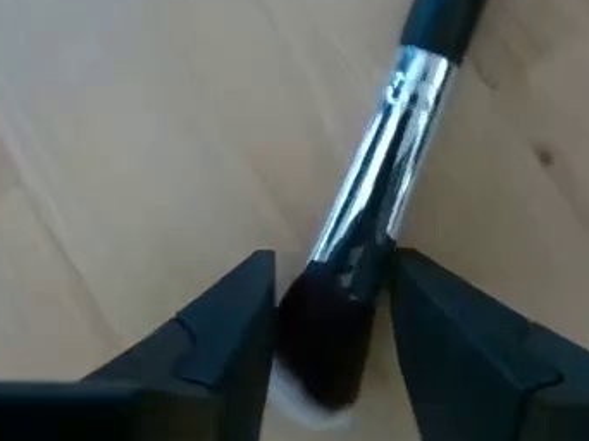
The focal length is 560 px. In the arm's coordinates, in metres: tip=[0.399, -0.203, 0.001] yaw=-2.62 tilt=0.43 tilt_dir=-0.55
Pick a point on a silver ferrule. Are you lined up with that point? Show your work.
Silver ferrule: pixel (388, 161)
Going straight down, the gripper lands at: (335, 278)
Gap right in the image ≈ 0.010 m
Gap up in the image ≈ 0.022 m
Image right, in the arm's axes = (cos(yaw), sin(yaw)) = (cos(-2.62), sin(-2.62)) = (-0.867, -0.498)
Image up, in the arm's axes = (-sin(yaw), cos(yaw)) = (0.498, -0.867)
Move = gap right × image right + gap up × image up = 0.010 × (-0.867, -0.498) + 0.022 × (0.498, -0.867) = (0.002, -0.024) m
Goal = tip + move = (0.399, -0.203) + (0.002, -0.024) = (0.401, -0.227) m
Distance to move = √(0.002² + (-0.024)²) = 0.024 m
Lined up (within 0.02 m)? 0.024 ≥ 0.02, so no
